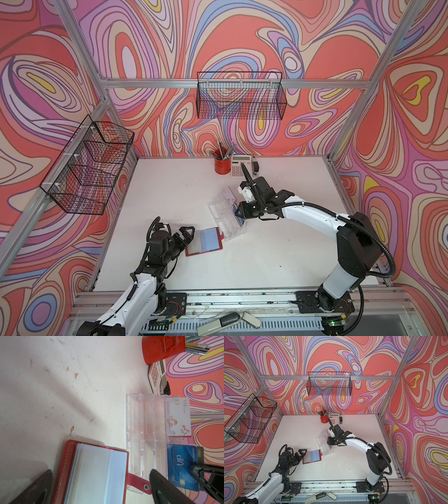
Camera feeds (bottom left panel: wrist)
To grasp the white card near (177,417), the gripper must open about 0.063 m.
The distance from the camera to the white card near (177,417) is 0.266 m.
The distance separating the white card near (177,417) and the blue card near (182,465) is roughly 0.112 m.
